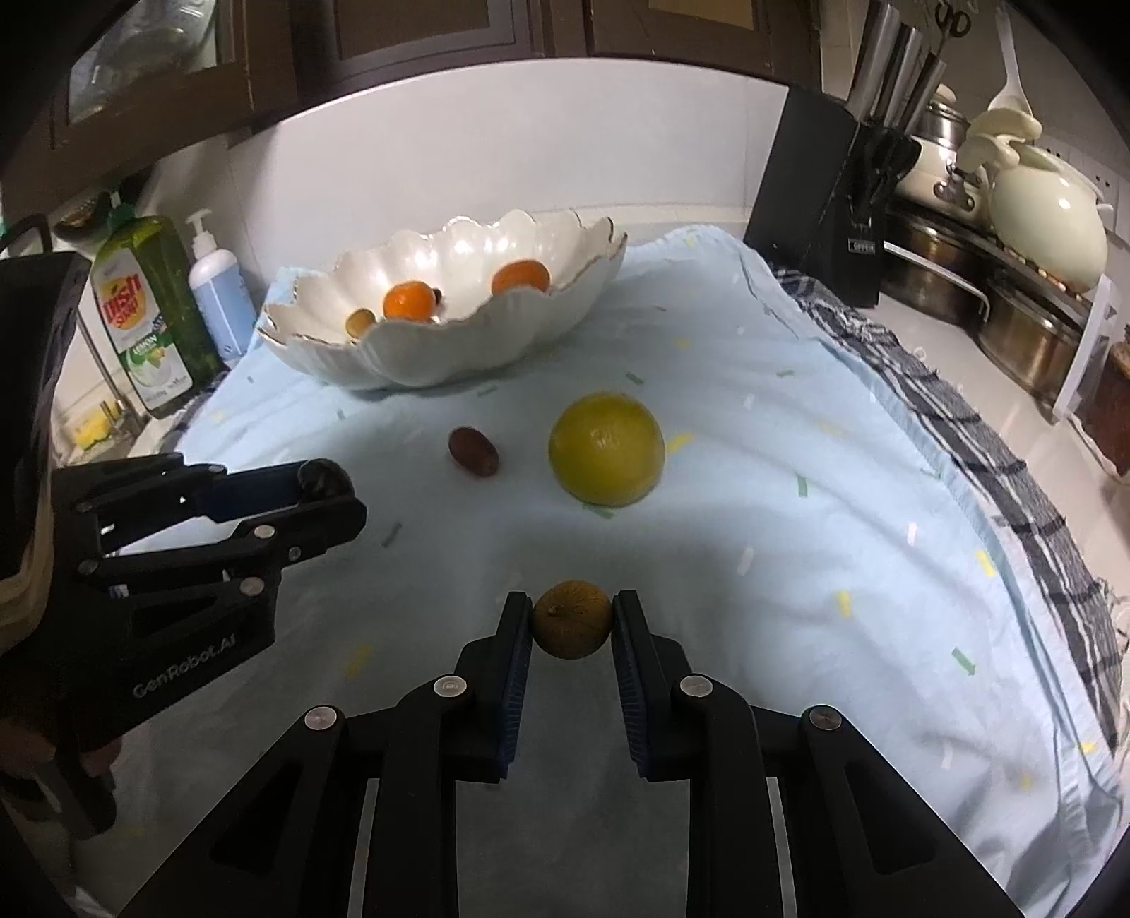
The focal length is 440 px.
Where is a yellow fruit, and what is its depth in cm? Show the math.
Location: (606, 441)
Edges: (548, 441), (665, 456)
Span in the image = √((665 − 548)² + (456 − 441)²) = 118 px
True span ≈ 4.8 cm
Distance from the camera = focal length × true span ÷ span in the image = 440 × 4.8 ÷ 118 = 17.9 cm
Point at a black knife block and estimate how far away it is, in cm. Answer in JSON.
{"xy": [813, 221], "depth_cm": 31.9}
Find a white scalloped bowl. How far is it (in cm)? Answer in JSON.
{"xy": [477, 332], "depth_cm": 21.6}
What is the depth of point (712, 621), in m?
0.148
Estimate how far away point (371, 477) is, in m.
0.216
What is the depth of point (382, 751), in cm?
6.0
